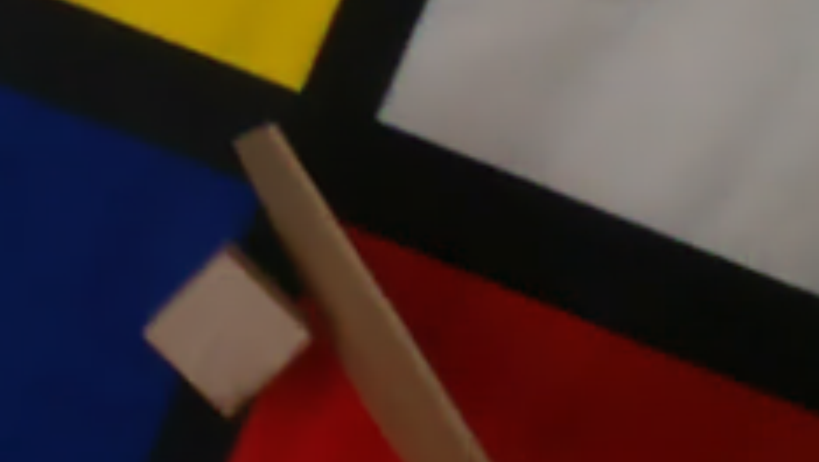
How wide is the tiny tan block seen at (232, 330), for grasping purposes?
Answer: 1.2 inches.
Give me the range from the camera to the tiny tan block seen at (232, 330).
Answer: 14.7 inches.
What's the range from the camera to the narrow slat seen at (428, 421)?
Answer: 13.2 inches.
